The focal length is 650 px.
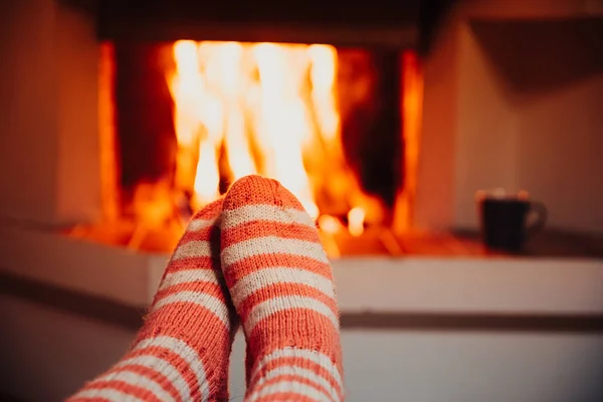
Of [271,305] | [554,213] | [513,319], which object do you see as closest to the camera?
[271,305]

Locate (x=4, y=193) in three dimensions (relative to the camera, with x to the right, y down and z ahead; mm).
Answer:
(-552, -14, 1212)

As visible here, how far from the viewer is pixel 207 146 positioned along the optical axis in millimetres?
1301

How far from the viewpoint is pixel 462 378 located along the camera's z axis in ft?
3.44

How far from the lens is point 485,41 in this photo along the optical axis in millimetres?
1177

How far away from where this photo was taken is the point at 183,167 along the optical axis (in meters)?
1.31

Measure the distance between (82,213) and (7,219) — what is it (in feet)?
0.44

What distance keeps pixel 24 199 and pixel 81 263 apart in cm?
24

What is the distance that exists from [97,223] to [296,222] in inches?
20.2

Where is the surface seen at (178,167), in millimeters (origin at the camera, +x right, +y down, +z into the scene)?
(-247, -67, 1307)

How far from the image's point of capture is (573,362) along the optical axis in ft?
3.41

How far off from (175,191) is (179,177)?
0.03m

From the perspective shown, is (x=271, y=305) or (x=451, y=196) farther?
(x=451, y=196)

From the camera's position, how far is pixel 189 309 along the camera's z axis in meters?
0.79

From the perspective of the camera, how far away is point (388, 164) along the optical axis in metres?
1.31

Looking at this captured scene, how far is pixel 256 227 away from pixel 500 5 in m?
0.55

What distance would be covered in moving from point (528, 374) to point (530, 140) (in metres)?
0.44

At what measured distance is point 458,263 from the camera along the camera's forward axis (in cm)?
100

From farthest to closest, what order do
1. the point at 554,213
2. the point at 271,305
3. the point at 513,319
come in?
the point at 554,213 > the point at 513,319 > the point at 271,305

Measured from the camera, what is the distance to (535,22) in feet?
3.91

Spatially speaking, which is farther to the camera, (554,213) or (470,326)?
(554,213)

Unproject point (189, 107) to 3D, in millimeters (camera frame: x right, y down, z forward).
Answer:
(-223, -187, 1296)

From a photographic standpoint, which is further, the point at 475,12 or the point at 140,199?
the point at 140,199
